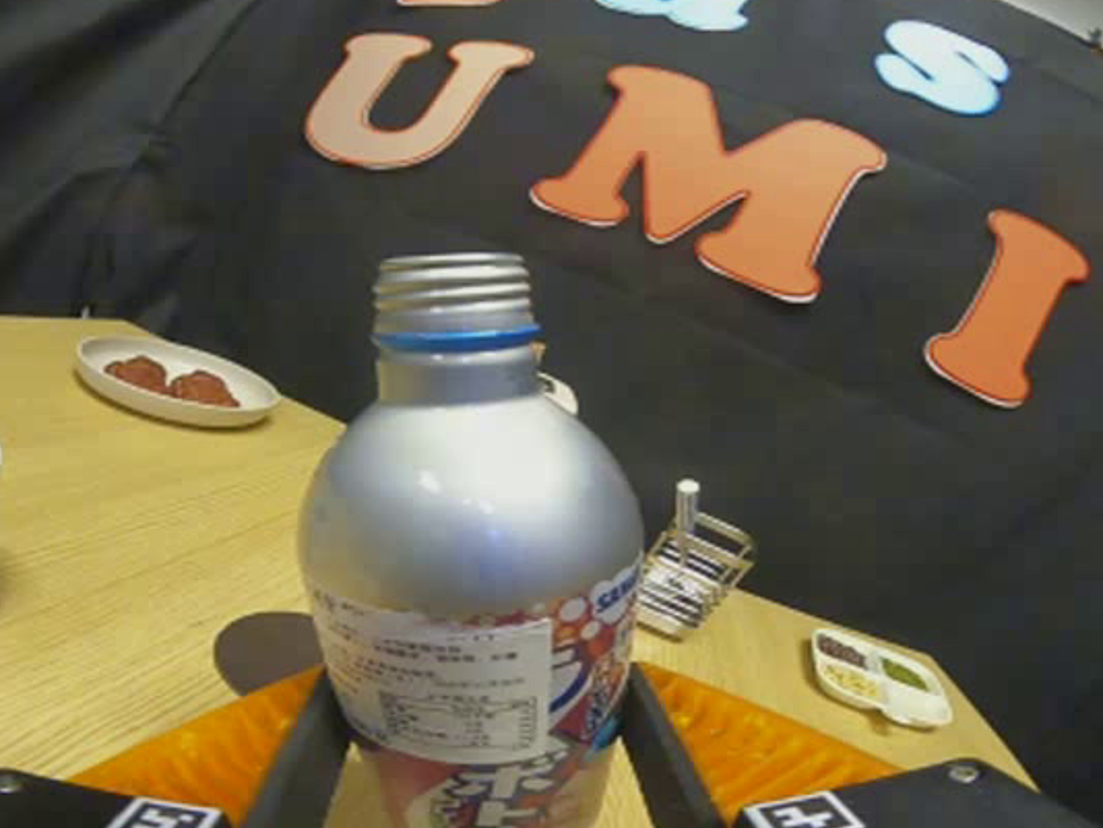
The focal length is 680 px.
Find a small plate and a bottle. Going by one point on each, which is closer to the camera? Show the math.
Small plate: at (158, 349), depth ≈ 68.8 cm
Bottle: at (469, 515), depth ≈ 10.2 cm
Compare the depths: 10.2 < 68.8
Closer: bottle
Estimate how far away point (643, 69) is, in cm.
75.0
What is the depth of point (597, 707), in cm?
12.1
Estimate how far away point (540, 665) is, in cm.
10.8
